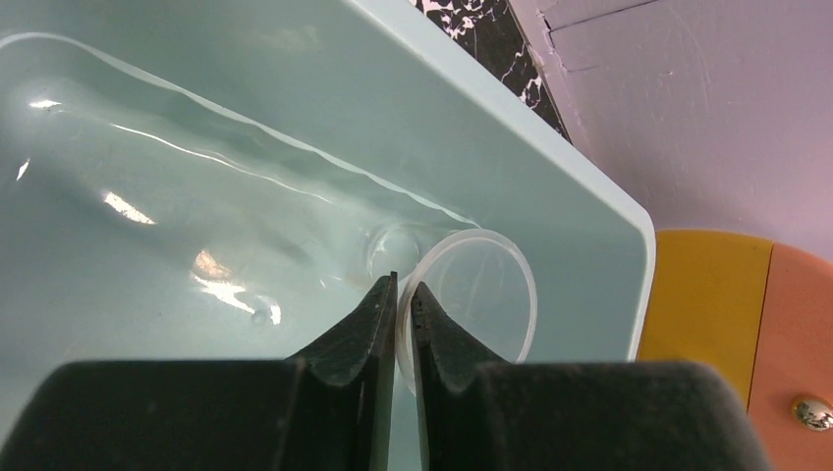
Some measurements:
**Question:** Distance, please: fingertips to the teal bin at pixel (255, 144). Use a full sentence.
**Answer:** The teal bin at pixel (255, 144) lies roughly 11.0 cm from the fingertips.

